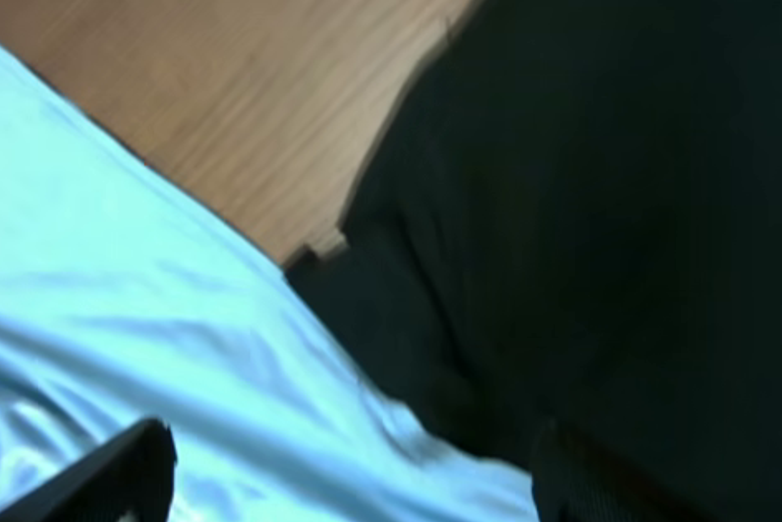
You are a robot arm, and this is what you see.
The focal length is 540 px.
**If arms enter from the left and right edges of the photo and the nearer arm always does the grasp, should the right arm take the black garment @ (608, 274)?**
yes

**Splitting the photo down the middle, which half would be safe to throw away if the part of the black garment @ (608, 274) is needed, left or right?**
left

